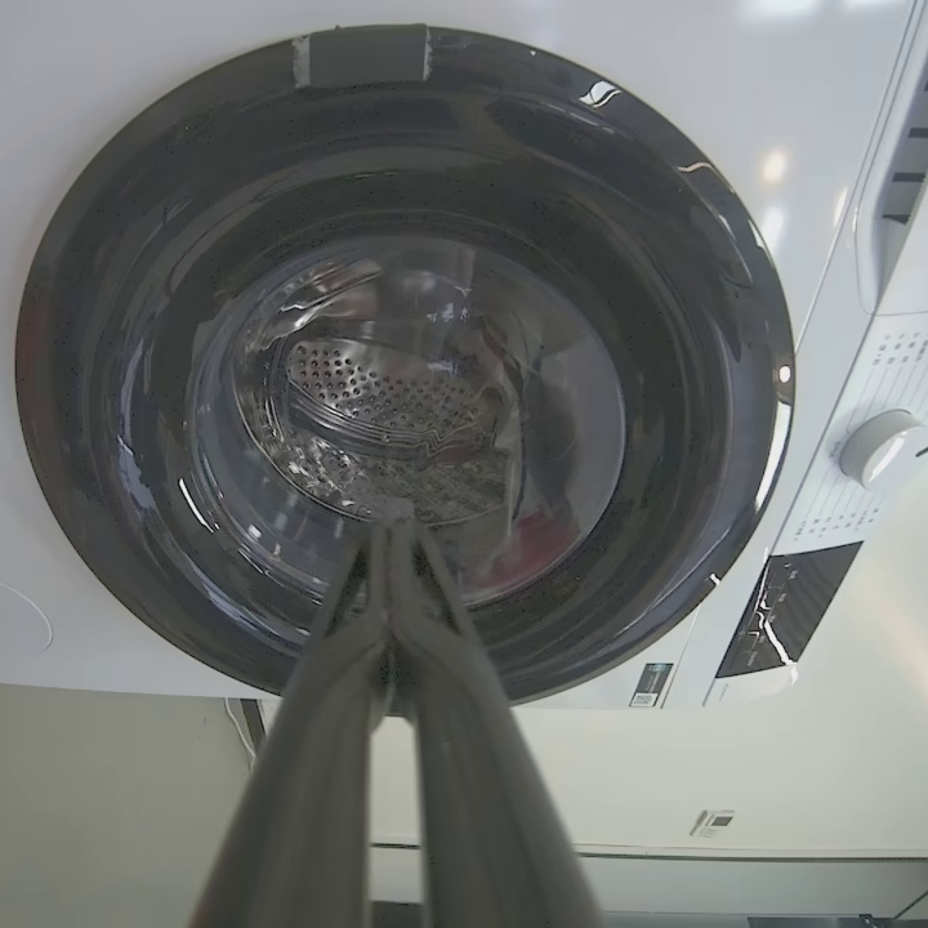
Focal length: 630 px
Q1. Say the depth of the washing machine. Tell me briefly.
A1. It's roughly 0.364 m from the lens.

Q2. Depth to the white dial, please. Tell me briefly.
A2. Roughly 0.411 m from the viewpoint.

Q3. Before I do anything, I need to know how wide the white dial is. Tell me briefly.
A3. Looks like 0.053 m.

